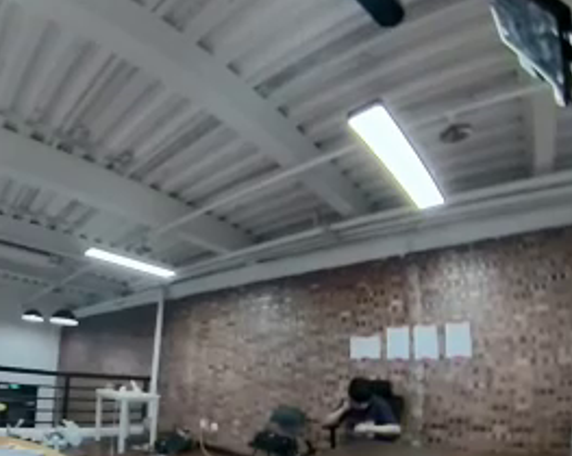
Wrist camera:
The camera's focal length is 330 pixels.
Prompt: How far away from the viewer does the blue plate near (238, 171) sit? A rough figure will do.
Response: No blue plate in view.

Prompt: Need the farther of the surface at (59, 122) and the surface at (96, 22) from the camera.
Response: The surface at (59, 122).

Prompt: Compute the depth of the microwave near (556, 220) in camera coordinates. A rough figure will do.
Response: Not visible.

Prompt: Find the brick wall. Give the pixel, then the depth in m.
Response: (468, 348), 2.7 m

